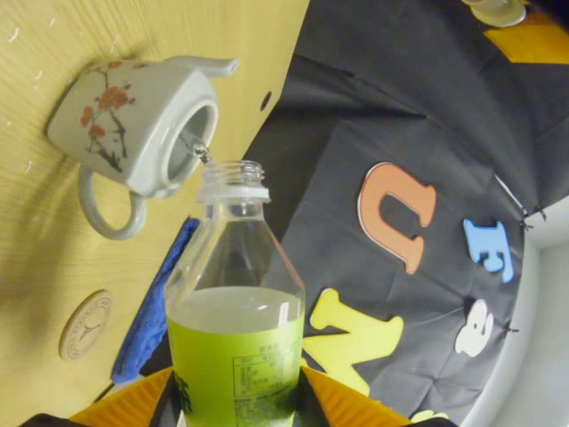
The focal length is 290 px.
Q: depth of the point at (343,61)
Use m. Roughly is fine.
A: Somewhere near 0.86 meters.
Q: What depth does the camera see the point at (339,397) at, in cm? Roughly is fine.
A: The depth is 9 centimeters.
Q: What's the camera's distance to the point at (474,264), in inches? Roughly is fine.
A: Roughly 36 inches from the viewpoint.
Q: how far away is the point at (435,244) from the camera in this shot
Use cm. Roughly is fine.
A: Approximately 86 centimeters.
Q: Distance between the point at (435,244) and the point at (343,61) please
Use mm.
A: About 782 millimeters, straight-line.
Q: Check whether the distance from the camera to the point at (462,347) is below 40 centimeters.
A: No
